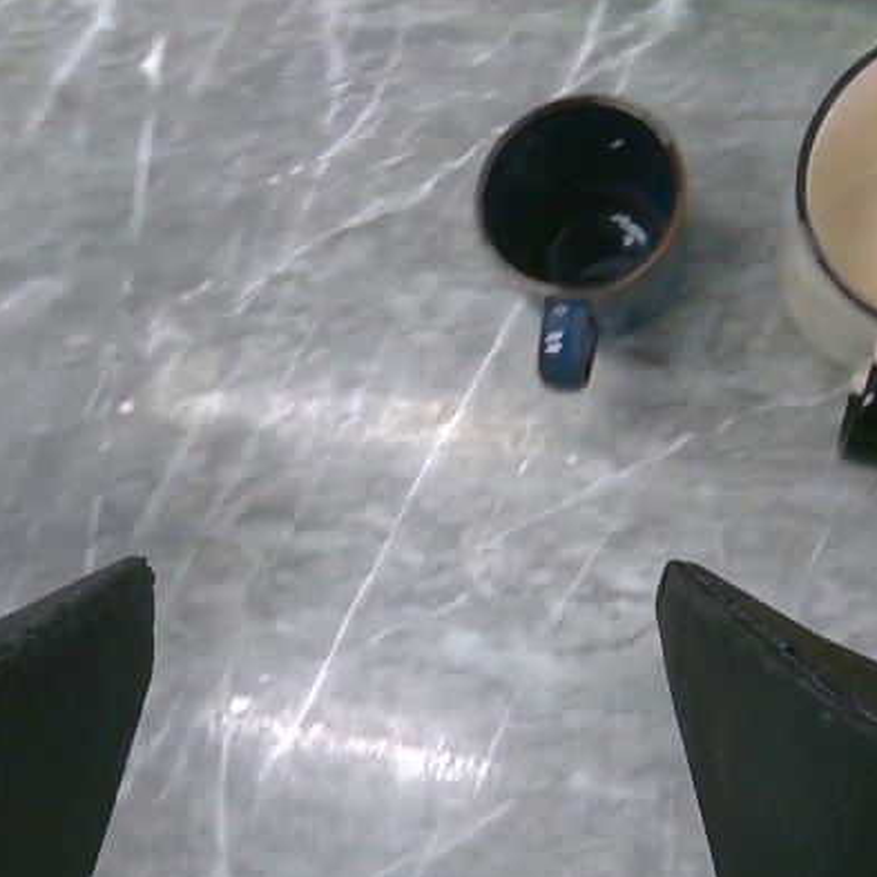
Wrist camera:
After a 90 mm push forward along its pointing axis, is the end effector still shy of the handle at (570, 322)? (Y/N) Y
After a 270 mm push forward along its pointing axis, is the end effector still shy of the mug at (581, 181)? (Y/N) N
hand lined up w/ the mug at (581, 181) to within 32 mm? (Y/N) N
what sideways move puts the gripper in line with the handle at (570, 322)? 45 mm to the right
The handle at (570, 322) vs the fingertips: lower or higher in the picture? higher
